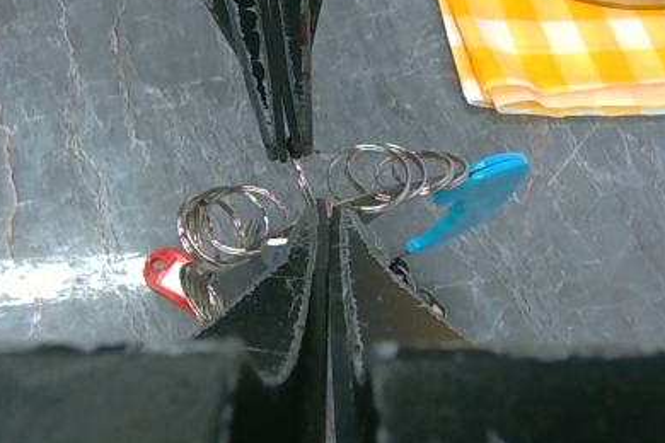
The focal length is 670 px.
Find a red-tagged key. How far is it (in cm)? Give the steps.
Location: (166, 263)
Opposite edges: (167, 247), (169, 300)
Size in the image = √((169 − 167)² + (300 − 247)²) = 53 px
Physical size ≈ 2.5 cm
Depth = focal length × physical size / size in the image = 670 × 2.5 / 53 = 31.6 cm
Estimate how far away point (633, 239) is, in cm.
37.9
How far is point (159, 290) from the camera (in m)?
0.312
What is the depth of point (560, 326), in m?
0.347
